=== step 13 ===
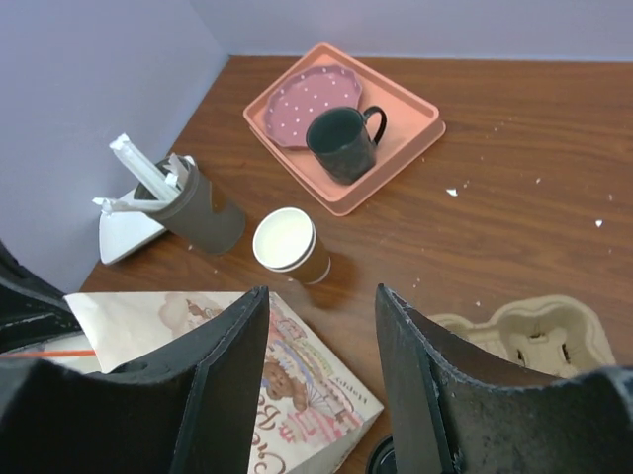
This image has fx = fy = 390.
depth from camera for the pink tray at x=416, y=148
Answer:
61.5 cm
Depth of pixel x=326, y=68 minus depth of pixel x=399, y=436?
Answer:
64.4 cm
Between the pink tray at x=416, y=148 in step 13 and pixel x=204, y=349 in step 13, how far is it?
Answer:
58.3 cm
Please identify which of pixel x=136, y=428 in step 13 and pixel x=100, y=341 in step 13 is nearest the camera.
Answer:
pixel x=136, y=428 in step 13
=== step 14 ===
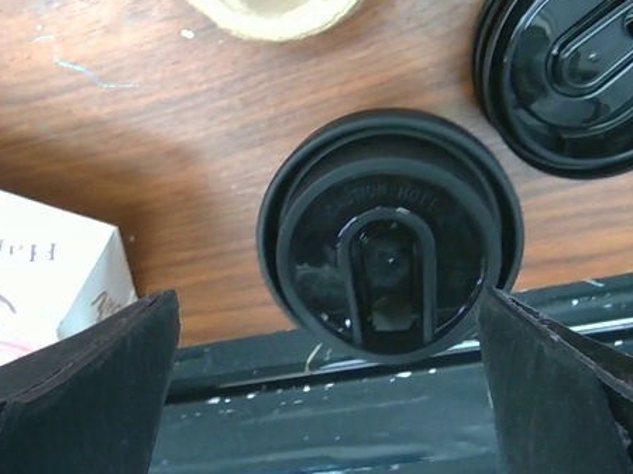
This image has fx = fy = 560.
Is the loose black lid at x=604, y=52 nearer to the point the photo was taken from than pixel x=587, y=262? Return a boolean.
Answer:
true
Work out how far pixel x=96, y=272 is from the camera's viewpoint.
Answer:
24.0 cm
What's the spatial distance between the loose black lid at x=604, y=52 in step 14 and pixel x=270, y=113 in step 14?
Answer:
14.6 cm
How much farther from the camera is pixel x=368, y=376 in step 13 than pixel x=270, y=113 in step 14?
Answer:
23.8 cm
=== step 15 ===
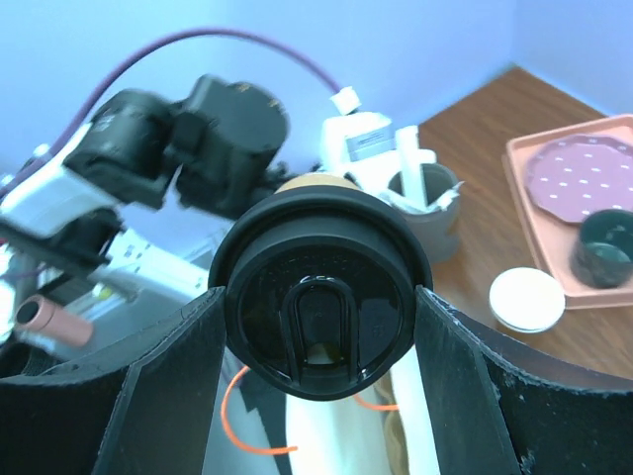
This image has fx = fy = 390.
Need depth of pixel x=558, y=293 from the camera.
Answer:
50.9 cm
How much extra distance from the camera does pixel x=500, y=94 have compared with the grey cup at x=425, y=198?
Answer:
22.6 cm
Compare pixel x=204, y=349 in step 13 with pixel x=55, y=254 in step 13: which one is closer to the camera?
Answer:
pixel x=204, y=349 in step 13
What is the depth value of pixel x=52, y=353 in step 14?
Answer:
10.1 cm
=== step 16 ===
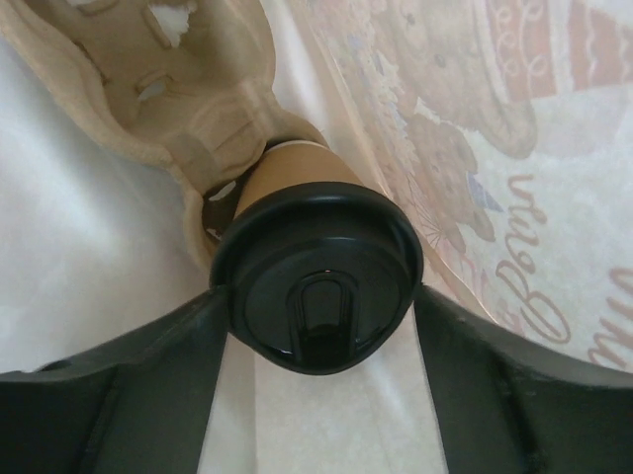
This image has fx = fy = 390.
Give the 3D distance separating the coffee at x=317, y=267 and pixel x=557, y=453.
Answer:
8.4 cm
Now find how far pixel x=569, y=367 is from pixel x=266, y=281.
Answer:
9.0 cm
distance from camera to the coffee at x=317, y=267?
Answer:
13.1 cm
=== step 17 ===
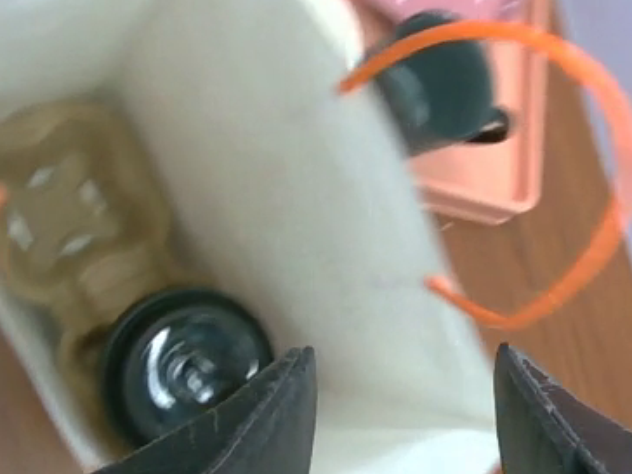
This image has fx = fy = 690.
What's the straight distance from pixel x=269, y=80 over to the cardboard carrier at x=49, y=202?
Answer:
23.6 cm
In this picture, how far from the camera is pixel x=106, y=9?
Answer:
26.6 cm
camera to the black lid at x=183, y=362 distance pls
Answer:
33.8 cm
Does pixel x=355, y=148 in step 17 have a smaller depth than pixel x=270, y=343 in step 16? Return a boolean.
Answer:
false
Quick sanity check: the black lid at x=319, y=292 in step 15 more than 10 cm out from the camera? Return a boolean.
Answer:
true
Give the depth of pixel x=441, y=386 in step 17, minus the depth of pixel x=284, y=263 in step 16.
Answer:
13.3 cm
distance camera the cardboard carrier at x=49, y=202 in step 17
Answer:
44.4 cm
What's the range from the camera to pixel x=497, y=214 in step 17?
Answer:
57.5 cm
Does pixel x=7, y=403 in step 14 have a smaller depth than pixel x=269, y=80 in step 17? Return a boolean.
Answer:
true
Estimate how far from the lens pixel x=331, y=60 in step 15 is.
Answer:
73.7 cm
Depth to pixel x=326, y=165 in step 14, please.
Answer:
16.8 cm
